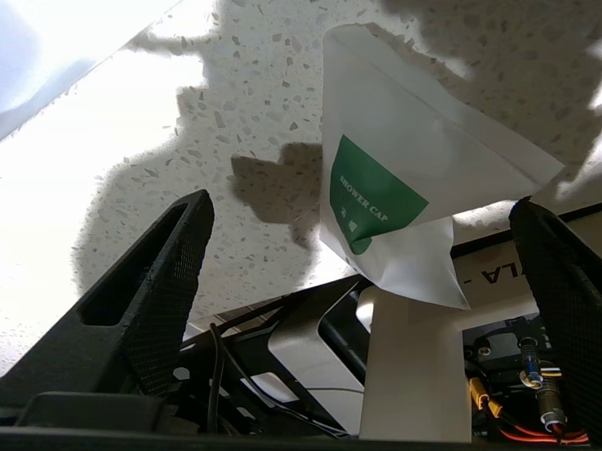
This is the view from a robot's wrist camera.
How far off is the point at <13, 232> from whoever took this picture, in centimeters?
20.2cm
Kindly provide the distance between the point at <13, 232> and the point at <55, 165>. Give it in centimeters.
6.1cm
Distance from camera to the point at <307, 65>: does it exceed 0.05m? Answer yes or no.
yes
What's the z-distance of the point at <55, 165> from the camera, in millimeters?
166mm
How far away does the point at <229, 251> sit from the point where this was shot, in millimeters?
192mm
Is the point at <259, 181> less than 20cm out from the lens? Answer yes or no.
yes
